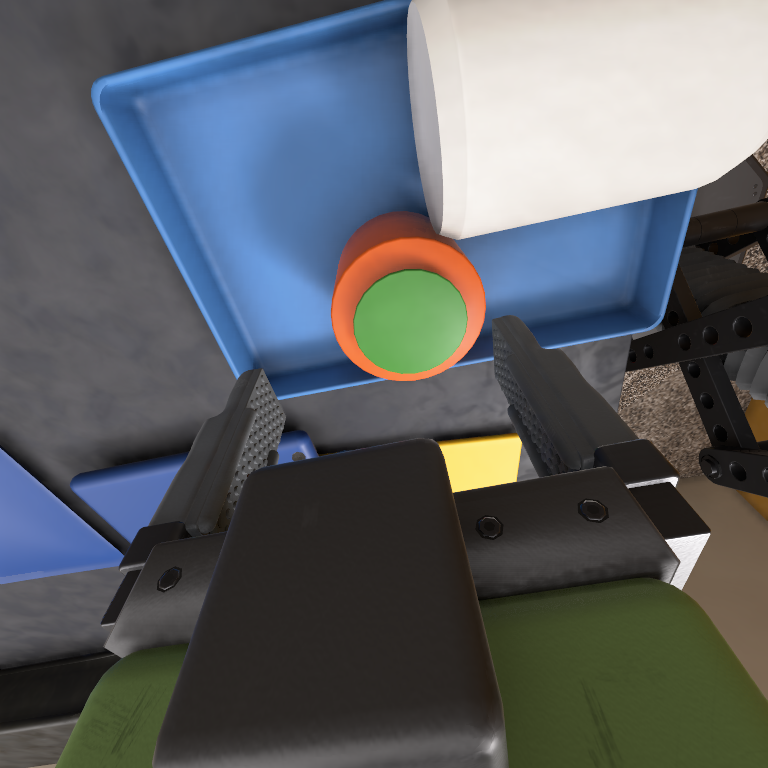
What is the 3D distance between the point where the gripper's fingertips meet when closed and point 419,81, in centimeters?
14.4

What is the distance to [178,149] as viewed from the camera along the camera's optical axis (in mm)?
240

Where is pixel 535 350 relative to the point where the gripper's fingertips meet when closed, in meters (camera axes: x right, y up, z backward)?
(0.051, 0.005, 0.037)

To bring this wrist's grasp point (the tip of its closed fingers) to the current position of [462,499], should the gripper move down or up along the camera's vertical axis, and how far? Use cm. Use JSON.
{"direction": "down", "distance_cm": 2.8}

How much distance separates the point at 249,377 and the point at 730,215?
0.768 m

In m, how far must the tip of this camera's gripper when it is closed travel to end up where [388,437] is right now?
0.256

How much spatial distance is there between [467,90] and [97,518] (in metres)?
0.580

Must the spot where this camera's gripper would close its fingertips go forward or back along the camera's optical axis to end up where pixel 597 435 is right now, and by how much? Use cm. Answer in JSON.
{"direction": "back", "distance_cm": 7.1}

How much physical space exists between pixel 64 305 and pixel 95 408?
0.110 m

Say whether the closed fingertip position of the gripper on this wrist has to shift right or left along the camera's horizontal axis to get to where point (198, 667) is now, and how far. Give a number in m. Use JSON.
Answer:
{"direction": "left", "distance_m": 0.017}

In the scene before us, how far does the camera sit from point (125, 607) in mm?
68

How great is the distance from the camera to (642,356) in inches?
24.27

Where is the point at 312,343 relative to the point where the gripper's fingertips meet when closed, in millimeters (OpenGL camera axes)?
(-62, 30, -168)

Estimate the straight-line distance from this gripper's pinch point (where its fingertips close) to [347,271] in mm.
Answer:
80

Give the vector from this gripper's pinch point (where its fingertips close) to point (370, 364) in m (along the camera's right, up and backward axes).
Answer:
(-0.008, 0.007, -0.086)

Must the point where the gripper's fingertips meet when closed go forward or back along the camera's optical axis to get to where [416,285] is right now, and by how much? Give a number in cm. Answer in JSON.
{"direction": "forward", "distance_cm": 4.5}

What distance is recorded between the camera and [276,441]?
6.04 inches

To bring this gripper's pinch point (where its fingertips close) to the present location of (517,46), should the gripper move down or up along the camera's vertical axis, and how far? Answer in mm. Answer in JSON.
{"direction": "up", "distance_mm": 122}

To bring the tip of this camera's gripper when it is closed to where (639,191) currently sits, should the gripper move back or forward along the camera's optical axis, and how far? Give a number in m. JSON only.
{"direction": "forward", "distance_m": 0.026}

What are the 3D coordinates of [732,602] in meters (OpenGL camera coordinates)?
(1.174, -0.736, -1.245)
